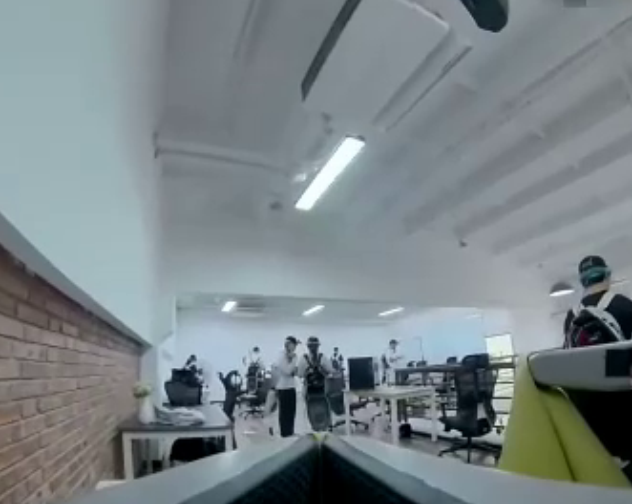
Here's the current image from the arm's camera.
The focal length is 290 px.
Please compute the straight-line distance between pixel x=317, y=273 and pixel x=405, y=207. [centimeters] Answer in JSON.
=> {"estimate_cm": 177.1}
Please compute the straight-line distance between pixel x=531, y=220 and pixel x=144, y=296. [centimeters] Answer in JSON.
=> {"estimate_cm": 620.8}
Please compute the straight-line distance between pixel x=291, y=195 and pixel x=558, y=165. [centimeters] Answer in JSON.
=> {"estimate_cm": 390.9}
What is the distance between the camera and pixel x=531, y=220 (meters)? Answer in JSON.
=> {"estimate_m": 4.788}
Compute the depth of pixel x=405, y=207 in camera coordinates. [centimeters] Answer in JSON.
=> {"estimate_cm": 452.2}
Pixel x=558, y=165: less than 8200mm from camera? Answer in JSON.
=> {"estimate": true}
